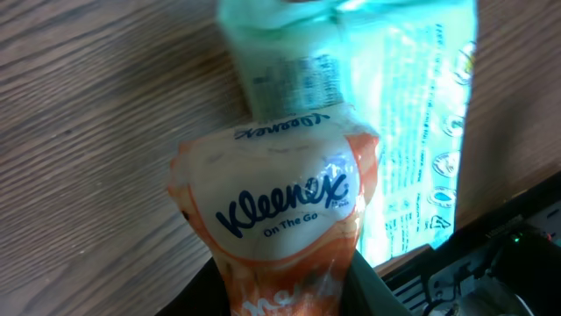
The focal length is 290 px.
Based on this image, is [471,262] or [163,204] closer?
[163,204]

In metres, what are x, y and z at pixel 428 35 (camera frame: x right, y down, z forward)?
(0.042, -0.035, 0.081)

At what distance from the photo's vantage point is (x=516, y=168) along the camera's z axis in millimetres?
299

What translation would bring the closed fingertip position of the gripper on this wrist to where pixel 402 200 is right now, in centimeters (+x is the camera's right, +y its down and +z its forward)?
(5.3, -1.6, 2.7)

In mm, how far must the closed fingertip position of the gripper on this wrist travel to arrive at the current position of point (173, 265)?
165

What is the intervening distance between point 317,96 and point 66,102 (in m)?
0.150

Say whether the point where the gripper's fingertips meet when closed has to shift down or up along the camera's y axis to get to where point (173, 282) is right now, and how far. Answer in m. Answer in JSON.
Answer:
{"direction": "down", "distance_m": 0.068}

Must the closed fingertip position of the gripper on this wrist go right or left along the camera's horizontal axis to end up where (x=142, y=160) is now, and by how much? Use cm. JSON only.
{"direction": "left", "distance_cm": 8.9}

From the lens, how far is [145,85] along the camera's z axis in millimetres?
165

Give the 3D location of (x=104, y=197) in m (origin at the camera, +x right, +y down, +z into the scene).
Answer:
(-0.117, 0.026, 0.187)

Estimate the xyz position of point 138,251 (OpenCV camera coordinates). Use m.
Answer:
(-0.107, 0.069, 0.212)

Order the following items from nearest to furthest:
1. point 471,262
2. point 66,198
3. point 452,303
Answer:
point 66,198 < point 471,262 < point 452,303

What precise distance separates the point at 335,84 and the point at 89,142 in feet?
0.515

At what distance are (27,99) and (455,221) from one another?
374 millimetres

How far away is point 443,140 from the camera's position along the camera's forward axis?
0.103 metres

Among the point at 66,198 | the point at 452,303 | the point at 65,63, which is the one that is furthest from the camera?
the point at 452,303

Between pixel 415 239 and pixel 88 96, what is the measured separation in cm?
19.0

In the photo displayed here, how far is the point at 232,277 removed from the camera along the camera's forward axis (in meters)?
0.073

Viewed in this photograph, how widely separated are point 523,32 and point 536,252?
198 millimetres

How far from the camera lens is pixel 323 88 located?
8.4cm

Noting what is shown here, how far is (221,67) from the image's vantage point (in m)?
0.173

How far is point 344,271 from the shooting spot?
73 millimetres

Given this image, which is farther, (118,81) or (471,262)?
(471,262)

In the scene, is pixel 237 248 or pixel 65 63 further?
pixel 65 63

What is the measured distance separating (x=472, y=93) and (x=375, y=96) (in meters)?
0.202

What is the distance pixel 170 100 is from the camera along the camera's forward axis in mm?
173

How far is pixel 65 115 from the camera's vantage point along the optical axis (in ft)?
0.525
